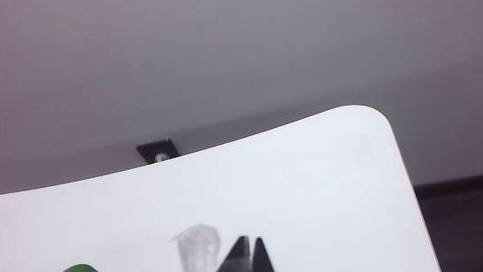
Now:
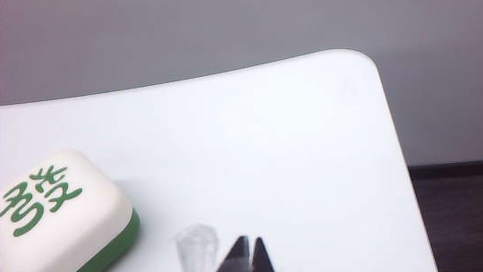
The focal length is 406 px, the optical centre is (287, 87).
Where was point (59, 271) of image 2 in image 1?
out of view
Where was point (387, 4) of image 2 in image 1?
[395, 35]
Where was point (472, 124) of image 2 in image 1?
out of view
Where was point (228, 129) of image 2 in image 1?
[248, 200]
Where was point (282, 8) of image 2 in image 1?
[291, 48]
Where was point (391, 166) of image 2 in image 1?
[410, 237]
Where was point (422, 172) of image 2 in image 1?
[448, 187]
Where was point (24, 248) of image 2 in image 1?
out of view
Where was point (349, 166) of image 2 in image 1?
[369, 238]
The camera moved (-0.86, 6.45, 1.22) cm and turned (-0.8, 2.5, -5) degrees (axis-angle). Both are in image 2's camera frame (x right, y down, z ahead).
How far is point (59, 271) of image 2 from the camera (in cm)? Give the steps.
Same point in image 1: out of view, so can't triangulate
Depth by eye ≈ 27.3 cm
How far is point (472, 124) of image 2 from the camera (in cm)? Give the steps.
Same point in image 1: out of view, so can't triangulate
Depth by eye ≈ 101.9 cm
